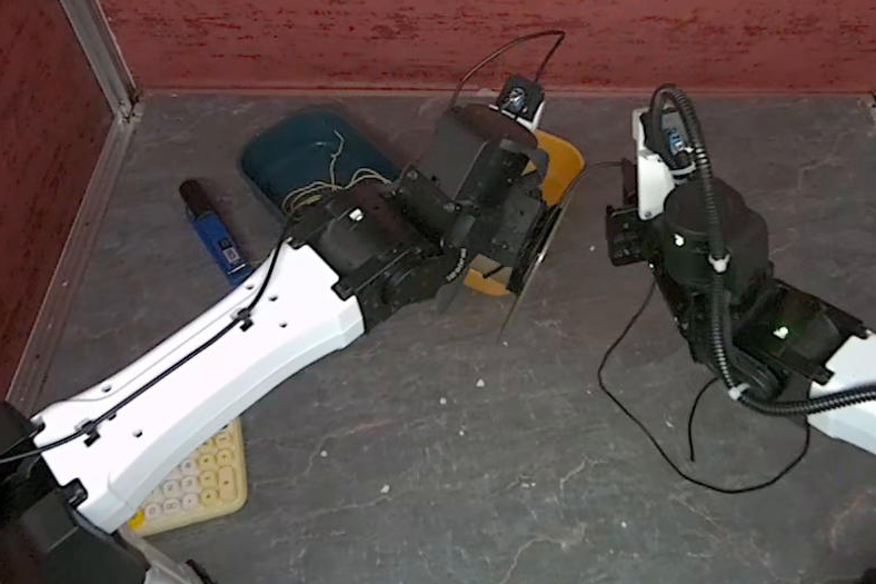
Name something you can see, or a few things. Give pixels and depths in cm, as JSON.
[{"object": "teal plastic bin", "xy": [298, 155], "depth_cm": 114.9}]
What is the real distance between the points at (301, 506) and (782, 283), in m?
0.559
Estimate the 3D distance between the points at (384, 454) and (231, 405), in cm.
46.5
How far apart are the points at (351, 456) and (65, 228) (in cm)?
55.4
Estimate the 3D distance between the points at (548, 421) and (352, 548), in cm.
25.1
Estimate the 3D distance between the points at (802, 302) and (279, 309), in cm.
36.7
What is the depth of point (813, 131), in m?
1.204
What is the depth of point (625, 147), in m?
1.180
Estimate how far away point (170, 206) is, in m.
1.110
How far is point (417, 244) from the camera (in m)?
0.503
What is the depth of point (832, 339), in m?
0.550
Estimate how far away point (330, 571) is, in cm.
82.4
